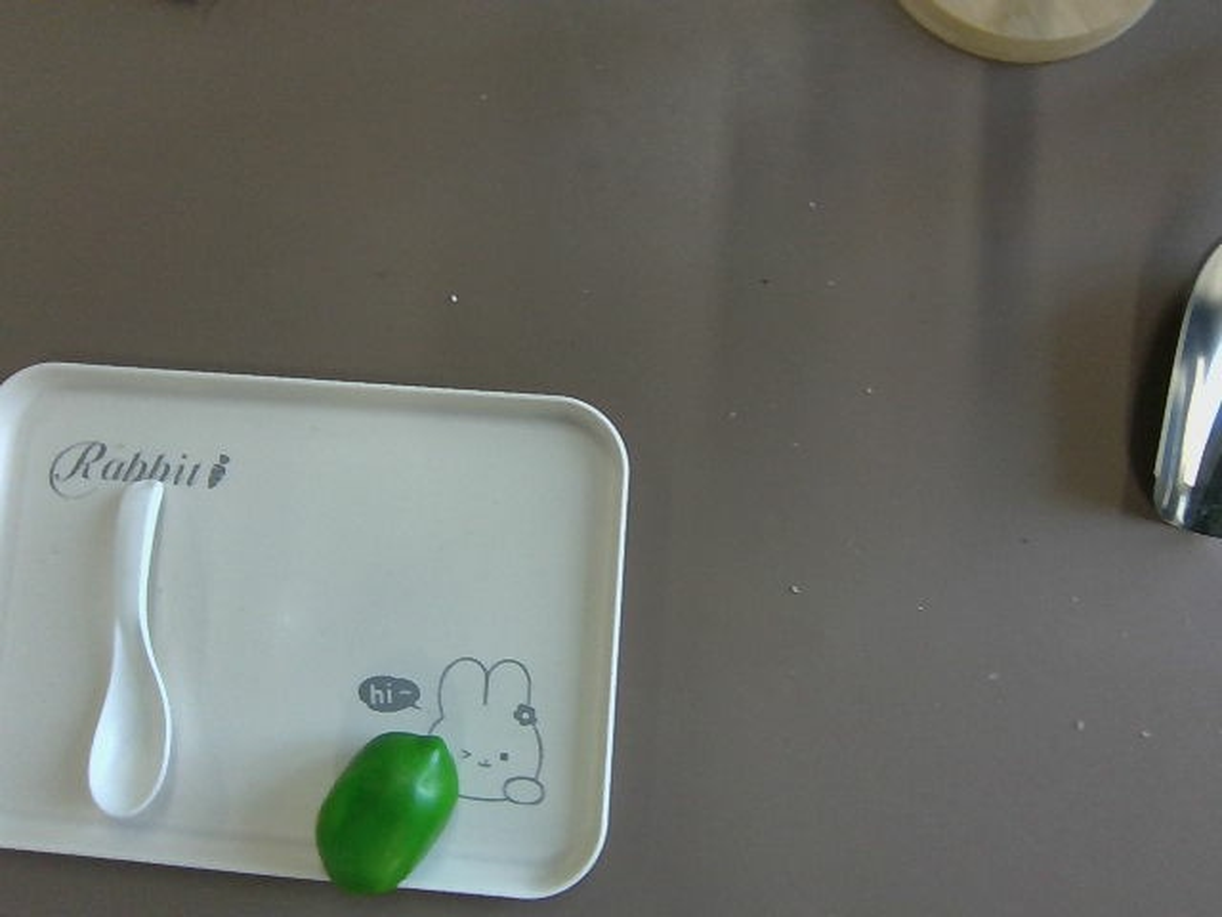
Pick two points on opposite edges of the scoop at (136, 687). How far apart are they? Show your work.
Real size ≈ 14.9 cm
Edges: (122, 816), (160, 483)
Size in pixels = √((160 − 122)² + (816 − 483)²) = 335 px
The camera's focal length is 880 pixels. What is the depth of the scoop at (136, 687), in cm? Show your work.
Distance = focal length × real size / size in pixels = 880 × 14.9 / 335 = 39.1 cm
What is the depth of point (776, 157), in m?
0.421
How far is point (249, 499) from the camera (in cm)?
41.1
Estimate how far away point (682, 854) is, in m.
0.390
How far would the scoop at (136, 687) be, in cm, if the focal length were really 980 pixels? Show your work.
Distance = focal length × real size / size in pixels = 980 × 14.9 / 335 = 43.6 cm
